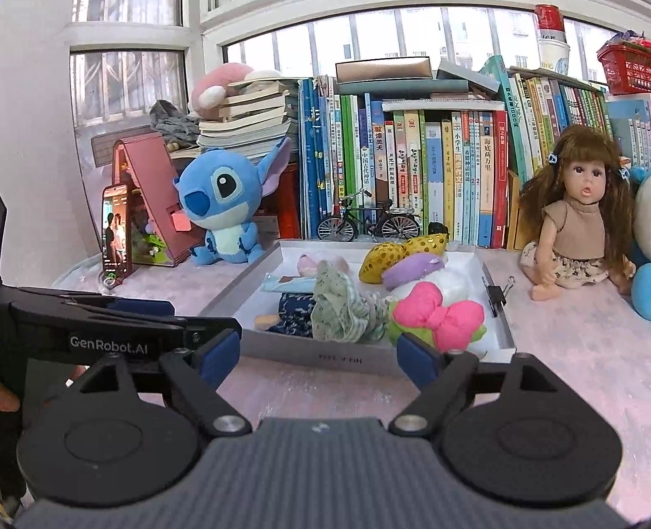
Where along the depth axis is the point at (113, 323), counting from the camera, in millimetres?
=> 102
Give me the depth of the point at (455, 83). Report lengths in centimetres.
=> 39.4
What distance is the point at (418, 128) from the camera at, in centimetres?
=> 45.9
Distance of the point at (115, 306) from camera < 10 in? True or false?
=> True.
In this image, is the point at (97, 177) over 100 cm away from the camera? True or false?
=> False.
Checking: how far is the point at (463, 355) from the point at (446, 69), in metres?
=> 0.475
